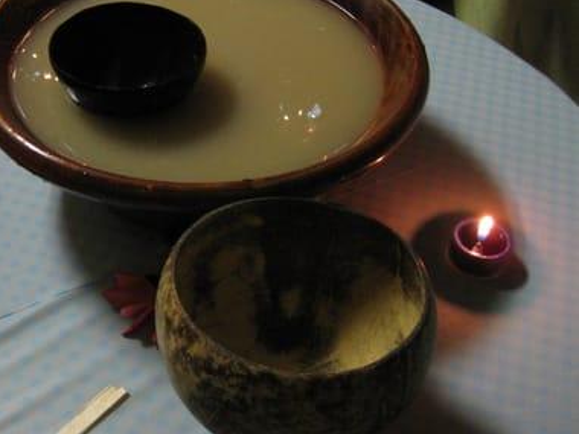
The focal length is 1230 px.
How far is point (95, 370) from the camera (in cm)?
66.4
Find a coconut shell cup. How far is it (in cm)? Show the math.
Location: (293, 323)
Edge pixels: (159, 299), (430, 347)
Size in pixels = √((430 - 159)² + (347 - 299)²) = 275 px
Physical size ≈ 14.0 cm
Distance from the camera = focal length · physical size / size in pixels = 1230 · 14.0 / 275 = 62.6 cm
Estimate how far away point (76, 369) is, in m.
0.665
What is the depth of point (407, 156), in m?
0.787
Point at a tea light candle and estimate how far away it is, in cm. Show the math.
Location: (480, 245)
Edge pixels: (454, 232), (508, 259)
Size in pixels = √((508 - 454)² + (259 - 232)²) = 60 px
Physical size ≈ 3.5 cm
Distance from the camera = focal length · physical size / size in pixels = 1230 · 3.5 / 60 = 71.8 cm
